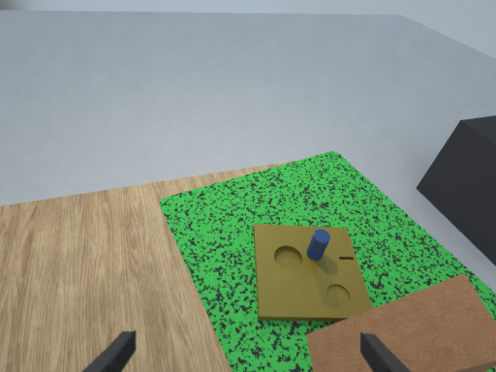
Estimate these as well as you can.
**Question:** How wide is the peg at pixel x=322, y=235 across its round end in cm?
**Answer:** 2.6

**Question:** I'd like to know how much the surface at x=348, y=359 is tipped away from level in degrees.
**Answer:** 49

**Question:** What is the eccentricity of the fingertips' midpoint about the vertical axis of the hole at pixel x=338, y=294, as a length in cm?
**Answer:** 22.9

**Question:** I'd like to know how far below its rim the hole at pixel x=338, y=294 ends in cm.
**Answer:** 0.4

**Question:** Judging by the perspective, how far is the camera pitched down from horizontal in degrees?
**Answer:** 43

